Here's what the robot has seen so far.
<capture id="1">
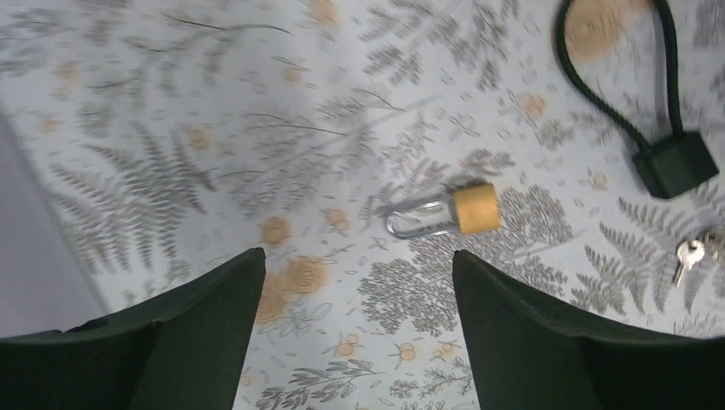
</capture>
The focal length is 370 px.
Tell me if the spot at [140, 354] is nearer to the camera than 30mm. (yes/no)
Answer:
no
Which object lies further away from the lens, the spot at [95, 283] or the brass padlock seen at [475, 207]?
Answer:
spot at [95, 283]
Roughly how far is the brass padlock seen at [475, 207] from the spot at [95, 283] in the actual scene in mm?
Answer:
291
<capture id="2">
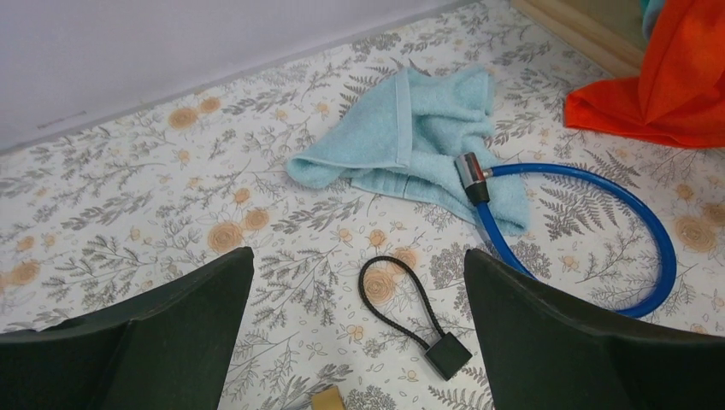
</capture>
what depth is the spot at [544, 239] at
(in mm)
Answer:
413
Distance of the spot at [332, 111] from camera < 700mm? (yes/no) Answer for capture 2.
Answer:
yes
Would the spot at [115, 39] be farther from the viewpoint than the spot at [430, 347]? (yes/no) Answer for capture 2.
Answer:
yes
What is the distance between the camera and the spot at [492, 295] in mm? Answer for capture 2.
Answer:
119
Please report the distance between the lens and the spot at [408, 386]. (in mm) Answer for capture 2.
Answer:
346
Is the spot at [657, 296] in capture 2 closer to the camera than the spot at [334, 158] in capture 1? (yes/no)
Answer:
no
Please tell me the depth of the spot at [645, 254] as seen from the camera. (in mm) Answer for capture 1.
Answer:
247
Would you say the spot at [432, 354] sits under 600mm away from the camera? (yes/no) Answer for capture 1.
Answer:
yes
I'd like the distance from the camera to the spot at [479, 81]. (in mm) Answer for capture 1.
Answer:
227
